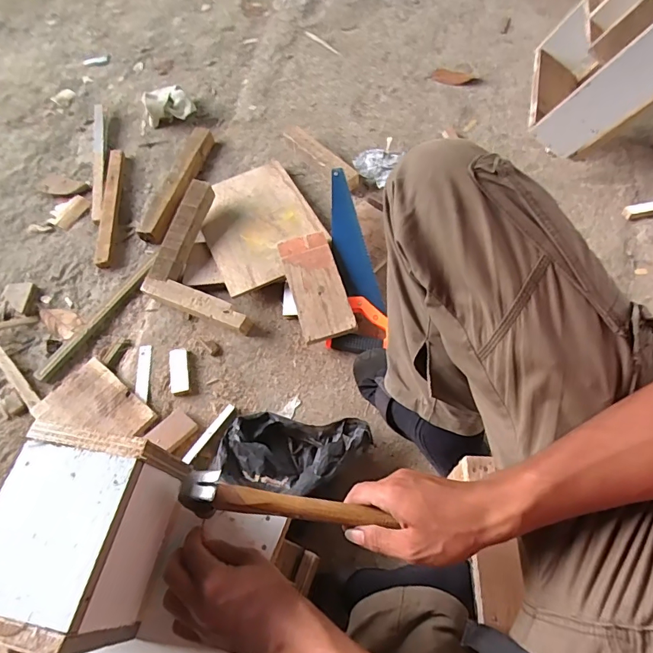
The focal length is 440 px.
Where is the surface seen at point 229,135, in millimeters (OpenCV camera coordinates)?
(-254, -501, 1143)

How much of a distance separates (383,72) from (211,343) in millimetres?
935

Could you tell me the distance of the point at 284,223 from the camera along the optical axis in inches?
37.40

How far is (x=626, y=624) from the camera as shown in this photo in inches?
12.36

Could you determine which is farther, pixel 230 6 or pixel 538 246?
pixel 230 6

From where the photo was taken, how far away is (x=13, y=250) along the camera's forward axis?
1.02m

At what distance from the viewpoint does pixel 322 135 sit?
44.22 inches

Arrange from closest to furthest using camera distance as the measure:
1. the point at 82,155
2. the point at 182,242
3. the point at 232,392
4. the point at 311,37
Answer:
the point at 232,392 < the point at 182,242 < the point at 82,155 < the point at 311,37

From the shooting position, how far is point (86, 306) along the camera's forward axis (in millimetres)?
936

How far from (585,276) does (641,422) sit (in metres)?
0.12

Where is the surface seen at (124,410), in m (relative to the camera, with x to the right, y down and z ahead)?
(-0.358, 0.148, 0.772)

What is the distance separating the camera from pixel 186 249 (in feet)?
2.98

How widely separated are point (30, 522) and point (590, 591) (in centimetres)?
44.0

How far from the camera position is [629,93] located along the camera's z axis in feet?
2.67

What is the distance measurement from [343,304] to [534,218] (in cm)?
47.7

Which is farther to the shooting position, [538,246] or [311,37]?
[311,37]

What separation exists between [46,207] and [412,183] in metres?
1.05

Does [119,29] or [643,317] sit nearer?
[643,317]

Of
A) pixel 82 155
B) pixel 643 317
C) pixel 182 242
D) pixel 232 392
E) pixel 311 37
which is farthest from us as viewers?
pixel 311 37

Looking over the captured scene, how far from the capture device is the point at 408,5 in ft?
4.64

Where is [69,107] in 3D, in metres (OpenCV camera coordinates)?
(-0.734, -0.624, 1.242)

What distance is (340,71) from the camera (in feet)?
4.14

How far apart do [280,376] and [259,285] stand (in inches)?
7.50
